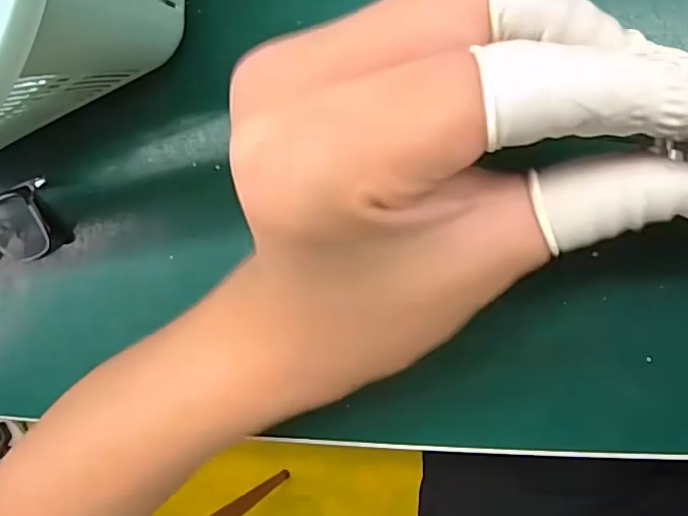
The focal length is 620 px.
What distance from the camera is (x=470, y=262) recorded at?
0.427 feet

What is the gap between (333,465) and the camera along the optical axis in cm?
120.5

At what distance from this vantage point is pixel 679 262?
6.96 inches

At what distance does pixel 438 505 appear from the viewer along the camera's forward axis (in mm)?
476

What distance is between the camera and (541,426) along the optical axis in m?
0.196

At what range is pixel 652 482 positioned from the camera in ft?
1.272

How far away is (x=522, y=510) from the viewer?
0.419m

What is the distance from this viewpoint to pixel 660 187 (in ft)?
0.398

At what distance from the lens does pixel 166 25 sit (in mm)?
230
